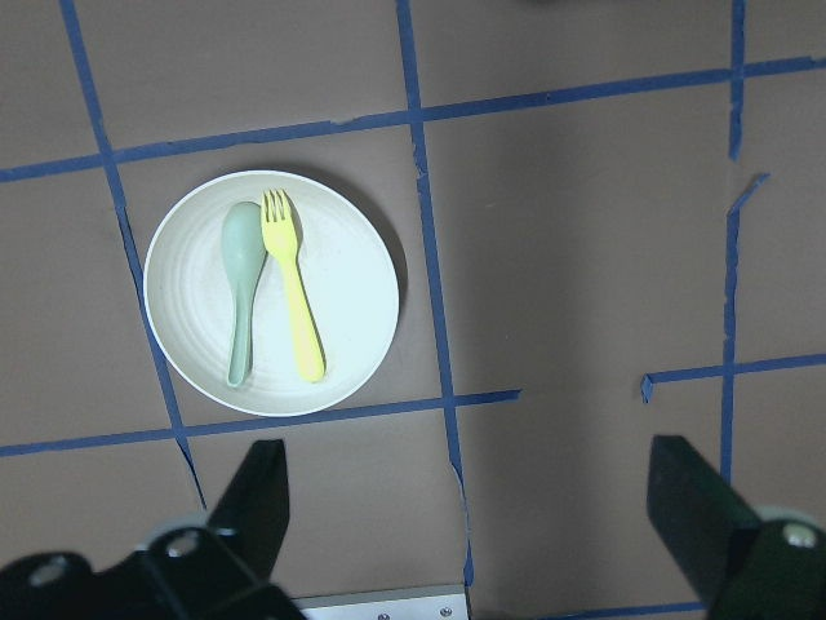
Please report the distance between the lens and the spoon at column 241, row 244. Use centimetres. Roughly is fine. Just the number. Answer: 46
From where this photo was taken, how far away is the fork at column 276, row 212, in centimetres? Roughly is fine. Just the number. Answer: 46
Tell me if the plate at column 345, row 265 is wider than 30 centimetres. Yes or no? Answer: No
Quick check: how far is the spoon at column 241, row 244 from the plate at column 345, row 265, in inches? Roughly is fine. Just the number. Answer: 3
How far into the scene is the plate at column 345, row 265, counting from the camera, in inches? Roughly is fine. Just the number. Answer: 19
